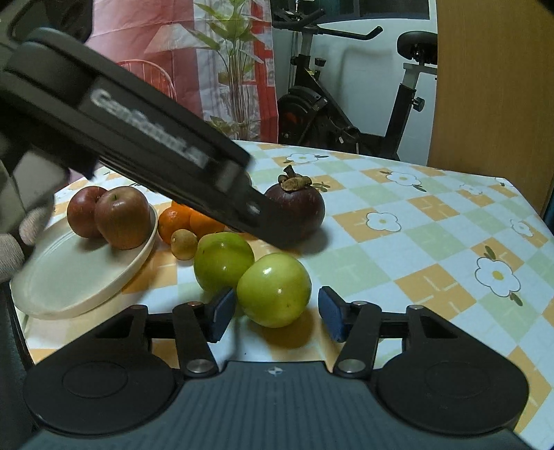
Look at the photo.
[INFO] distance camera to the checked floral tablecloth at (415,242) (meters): 0.231
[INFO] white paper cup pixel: not visible
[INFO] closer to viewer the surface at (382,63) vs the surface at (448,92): surface at (448,92)
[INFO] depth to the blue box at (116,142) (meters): can't see any blue box
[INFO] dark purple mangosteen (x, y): (297,208)
